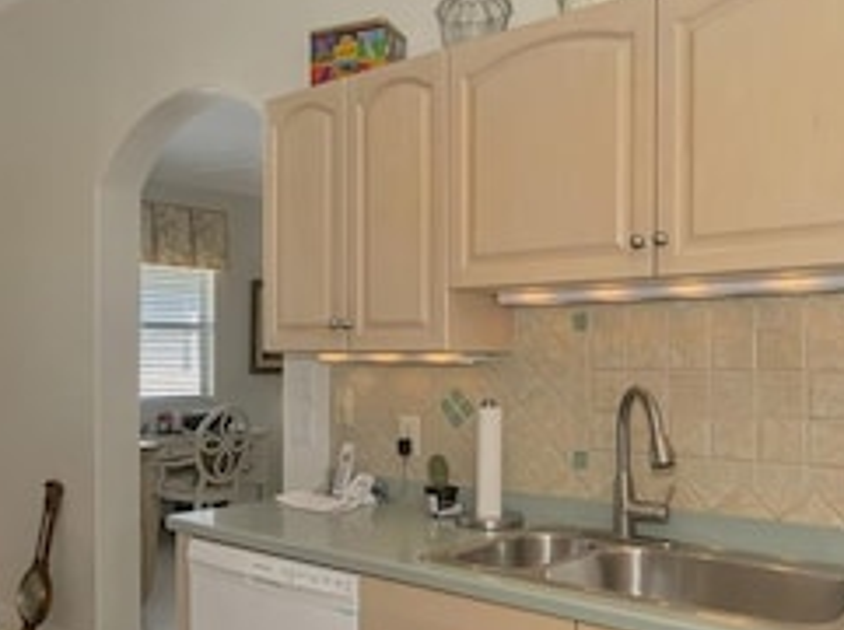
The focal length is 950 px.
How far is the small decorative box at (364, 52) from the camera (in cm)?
266.1
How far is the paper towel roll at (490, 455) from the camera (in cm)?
242.0
